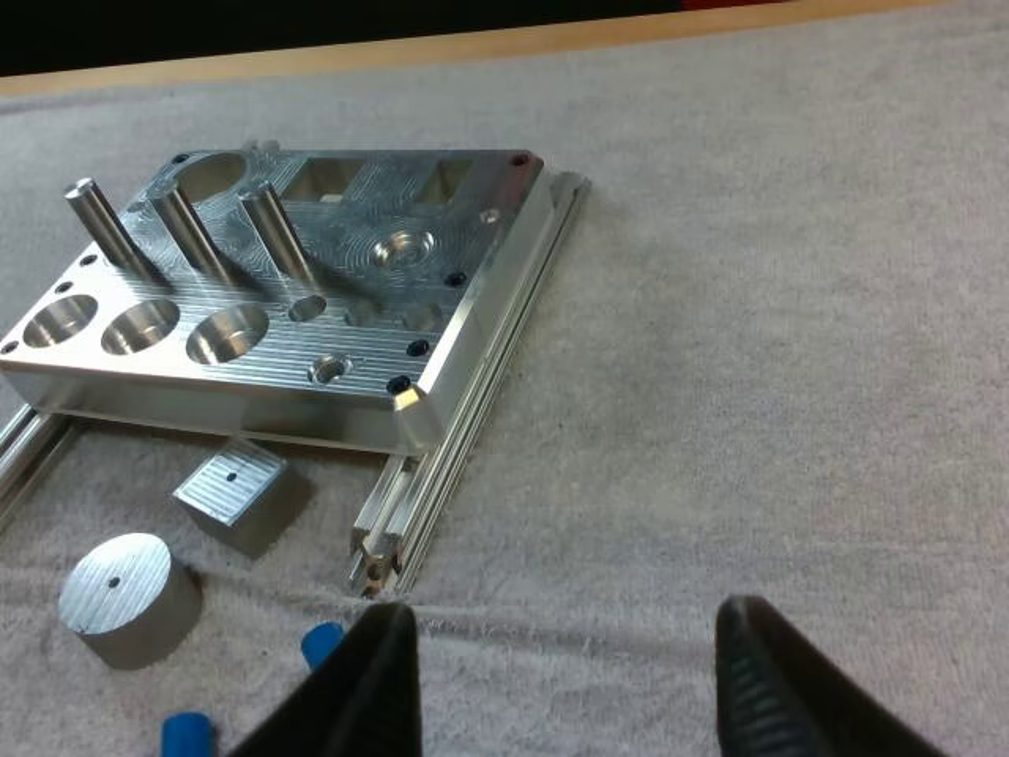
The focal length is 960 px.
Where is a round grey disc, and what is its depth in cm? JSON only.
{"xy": [131, 603], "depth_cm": 39.5}
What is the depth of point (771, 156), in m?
0.553
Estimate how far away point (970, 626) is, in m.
0.339
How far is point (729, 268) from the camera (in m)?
0.495
